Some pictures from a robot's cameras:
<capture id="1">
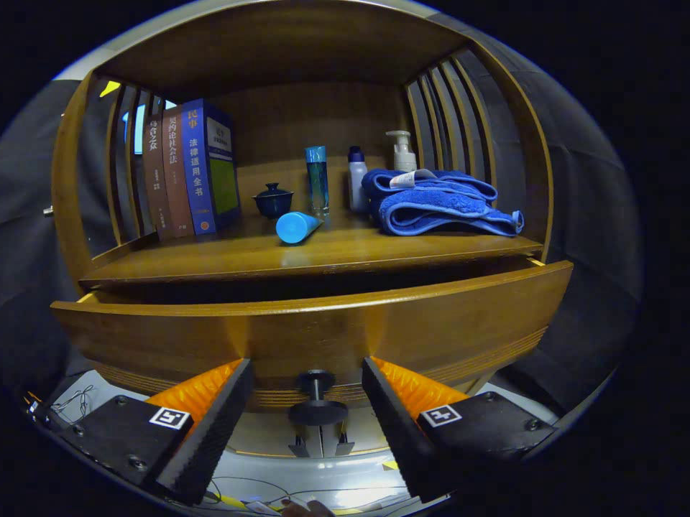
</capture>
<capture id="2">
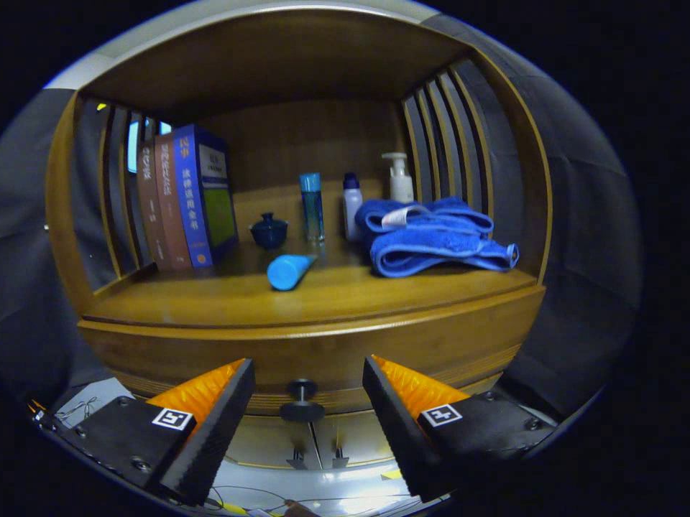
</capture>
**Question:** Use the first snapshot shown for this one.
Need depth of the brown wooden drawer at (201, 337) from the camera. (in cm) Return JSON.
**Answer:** {"value_cm": 11.1}

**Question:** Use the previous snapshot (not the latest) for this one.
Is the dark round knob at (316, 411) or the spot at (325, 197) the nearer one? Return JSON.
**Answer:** {"value": "dark round knob at (316, 411)"}

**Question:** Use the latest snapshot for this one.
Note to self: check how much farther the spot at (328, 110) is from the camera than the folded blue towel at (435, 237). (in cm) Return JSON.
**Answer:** {"value_cm": 20.7}

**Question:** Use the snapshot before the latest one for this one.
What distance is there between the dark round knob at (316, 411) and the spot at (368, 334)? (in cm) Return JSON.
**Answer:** {"value_cm": 5.9}

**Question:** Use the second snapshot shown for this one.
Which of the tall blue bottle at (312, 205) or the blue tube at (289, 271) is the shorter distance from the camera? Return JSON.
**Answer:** {"value": "blue tube"}

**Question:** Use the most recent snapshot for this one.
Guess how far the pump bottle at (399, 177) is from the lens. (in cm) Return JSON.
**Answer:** {"value_cm": 42.2}

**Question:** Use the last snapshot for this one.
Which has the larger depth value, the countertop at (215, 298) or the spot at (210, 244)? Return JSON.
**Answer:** {"value": "spot at (210, 244)"}

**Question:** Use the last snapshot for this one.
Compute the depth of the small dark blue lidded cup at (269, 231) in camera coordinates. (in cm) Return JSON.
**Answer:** {"value_cm": 37.7}

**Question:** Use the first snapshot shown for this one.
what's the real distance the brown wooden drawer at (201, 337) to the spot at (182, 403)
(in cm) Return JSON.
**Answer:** {"value_cm": 5.2}

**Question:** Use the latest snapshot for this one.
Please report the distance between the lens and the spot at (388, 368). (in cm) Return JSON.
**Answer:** {"value_cm": 12.2}

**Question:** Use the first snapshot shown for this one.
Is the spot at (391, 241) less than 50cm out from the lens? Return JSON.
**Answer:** {"value": true}

